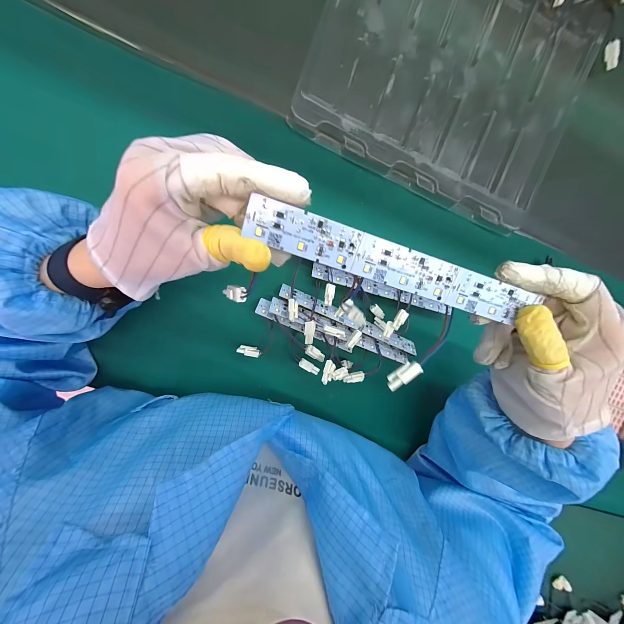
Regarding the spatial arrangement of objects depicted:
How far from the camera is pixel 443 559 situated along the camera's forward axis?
8.70 inches

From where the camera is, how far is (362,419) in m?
0.350

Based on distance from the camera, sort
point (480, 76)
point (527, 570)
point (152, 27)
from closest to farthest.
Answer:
1. point (527, 570)
2. point (152, 27)
3. point (480, 76)

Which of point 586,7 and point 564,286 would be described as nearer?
point 564,286

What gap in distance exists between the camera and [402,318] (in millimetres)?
301

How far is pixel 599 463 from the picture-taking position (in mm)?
198

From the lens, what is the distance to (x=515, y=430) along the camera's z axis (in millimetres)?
222

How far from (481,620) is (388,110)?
475 mm

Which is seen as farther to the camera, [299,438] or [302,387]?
[302,387]

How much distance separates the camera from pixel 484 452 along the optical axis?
25.3 centimetres

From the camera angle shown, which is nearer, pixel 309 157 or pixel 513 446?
pixel 513 446

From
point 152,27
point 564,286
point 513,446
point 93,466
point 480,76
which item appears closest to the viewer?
point 564,286

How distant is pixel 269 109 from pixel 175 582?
0.400 m

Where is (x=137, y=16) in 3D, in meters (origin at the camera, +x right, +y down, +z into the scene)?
(-0.185, -0.314, 0.278)

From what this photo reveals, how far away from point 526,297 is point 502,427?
130 millimetres

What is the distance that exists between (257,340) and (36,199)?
0.220 meters

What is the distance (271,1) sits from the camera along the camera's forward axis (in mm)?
300

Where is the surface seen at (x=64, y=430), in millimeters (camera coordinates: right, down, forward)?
(-192, 92, 203)

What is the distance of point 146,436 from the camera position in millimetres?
209

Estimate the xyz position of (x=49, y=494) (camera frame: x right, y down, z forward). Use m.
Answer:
(-0.160, 0.111, 0.159)

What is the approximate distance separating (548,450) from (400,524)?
0.452 feet

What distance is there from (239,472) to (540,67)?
0.545m

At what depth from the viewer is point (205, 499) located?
0.148 meters
